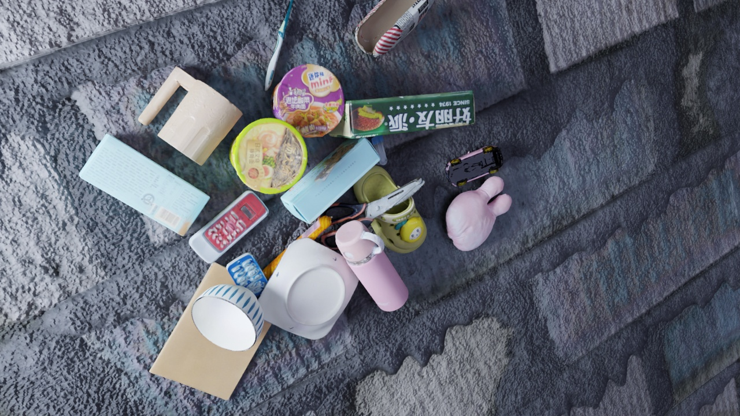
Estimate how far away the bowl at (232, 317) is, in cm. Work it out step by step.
Edges: (192, 317), (263, 317)
True span ≈ 11.6 cm
Span in the image = 263 − 192 = 71 px
Focal length ≈ 530 px
Depth = focal length × true span ÷ span in the image = 530 × 11.6 ÷ 71 = 86.6 cm
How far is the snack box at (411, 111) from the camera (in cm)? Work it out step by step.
Edges: (329, 133), (475, 121)
True span ≈ 25.6 cm
Span in the image = √((475 − 329)² + (133 − 121)²) = 146 px
Depth = focal length × true span ÷ span in the image = 530 × 25.6 ÷ 146 = 92.9 cm
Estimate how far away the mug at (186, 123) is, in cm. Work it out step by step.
Edges: (156, 92), (222, 140)
True span ≈ 12.5 cm
Span in the image = √((222 − 156)² + (140 − 92)²) = 82 px
Depth = focal length × true span ÷ span in the image = 530 × 12.5 ÷ 82 = 80.8 cm
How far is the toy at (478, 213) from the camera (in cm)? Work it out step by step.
Edges: (447, 232), (510, 197)
True span ≈ 14.7 cm
Span in the image = √((510 − 447)² + (232 − 197)²) = 72 px
Depth = focal length × true span ÷ span in the image = 530 × 14.7 ÷ 72 = 108.2 cm
